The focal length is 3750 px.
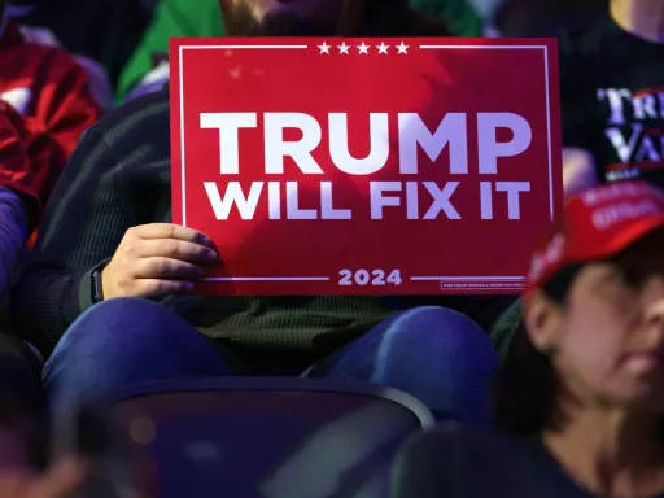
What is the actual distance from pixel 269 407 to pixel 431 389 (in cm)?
57

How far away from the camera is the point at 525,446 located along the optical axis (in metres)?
4.82

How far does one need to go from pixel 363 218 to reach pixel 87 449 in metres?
3.51

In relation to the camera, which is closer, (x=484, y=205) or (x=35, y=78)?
(x=484, y=205)

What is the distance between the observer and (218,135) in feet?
22.2

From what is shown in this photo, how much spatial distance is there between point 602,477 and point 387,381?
59.5 inches

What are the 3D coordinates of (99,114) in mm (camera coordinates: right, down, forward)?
(-578, -333, 9313)

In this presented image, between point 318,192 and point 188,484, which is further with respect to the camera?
point 318,192

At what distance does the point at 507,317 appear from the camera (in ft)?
22.9

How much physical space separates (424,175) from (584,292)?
2012mm

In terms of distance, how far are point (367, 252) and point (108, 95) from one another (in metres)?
3.02

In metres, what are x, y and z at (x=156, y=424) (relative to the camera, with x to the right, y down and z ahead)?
(-0.26, 0.26, 5.47)

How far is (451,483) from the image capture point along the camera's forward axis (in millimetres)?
4695

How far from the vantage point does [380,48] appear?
6.91 meters

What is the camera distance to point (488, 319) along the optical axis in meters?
7.30

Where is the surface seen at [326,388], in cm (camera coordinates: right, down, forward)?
(-1, 21, 566)

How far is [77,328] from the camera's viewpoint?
21.0ft

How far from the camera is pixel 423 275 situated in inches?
264

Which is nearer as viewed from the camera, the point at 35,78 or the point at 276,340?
the point at 276,340

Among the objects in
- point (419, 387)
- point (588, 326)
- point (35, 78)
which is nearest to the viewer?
point (588, 326)

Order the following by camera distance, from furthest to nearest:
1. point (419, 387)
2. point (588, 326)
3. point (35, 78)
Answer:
point (35, 78) → point (419, 387) → point (588, 326)

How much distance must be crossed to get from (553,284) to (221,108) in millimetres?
2000

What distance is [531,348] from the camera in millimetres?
5047
